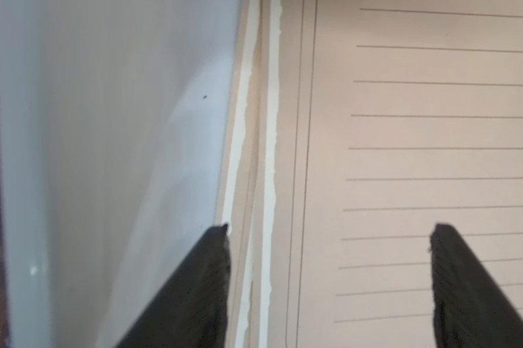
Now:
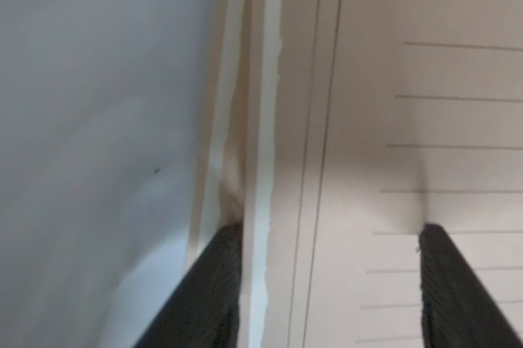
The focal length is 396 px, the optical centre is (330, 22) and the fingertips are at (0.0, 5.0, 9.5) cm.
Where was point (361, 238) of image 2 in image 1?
[340, 151]
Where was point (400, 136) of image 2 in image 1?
[362, 73]
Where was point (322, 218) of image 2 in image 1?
[312, 132]
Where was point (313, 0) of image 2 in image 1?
out of view
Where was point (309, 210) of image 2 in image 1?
[303, 125]
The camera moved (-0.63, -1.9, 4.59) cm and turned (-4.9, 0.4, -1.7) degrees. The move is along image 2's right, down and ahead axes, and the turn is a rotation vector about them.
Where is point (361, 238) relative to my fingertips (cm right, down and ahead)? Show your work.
Same point in image 1: (340, 151)
Lens distortion: small
With the camera's turn undone = (340, 151) rotated by (4.9, -0.4, 1.7) degrees = (334, 115)
Disparity in y = 115 − 238 = -123 px
Pixels from centre = 115 − 22 = 93 px
Depth = (focal length × move down − pixels from centre × move ahead) / disparity = (396 × (-1.9) − 93 × 4.59) / (-123) = (-752.4 − 426.87) / (-123) = -1179.27 / (-123) = 9.6 cm
Right of the camera ≈ 0.8 cm
Down from the camera ≈ 4.9 cm
From the fingertips = (right, down, depth) − fingertips = (0.8, 4.9, 9.6) − (0.0, 5.0, 9.5) = (0.8, -0.1, 0.1) cm
Between the fingers? yes
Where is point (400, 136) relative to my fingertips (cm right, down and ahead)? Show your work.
Same point in image 1: (362, 73)
Lens distortion: small
With the camera's turn undone = (362, 73) rotated by (4.9, -0.4, 1.7) degrees = (358, 40)
Disparity in y = 40 − 136 = -96 px
Pixels from centre = 40 − 22 = 18 px
Depth = (focal length × move down − pixels from centre × move ahead) / disparity = (396 × (-1.9) − 18 × 4.59) / (-96) = (-752.4 − 82.62) / (-96) = -835.02 / (-96) = 8.7 cm
Right of the camera ≈ 1.5 cm
Down from the camera ≈ 2.3 cm
From the fingertips = (right, down, depth) − fingertips = (1.5, 2.3, 8.7) − (0.0, 5.0, 9.5) = (1.5, -2.7, -0.8) cm
Between the fingers? no
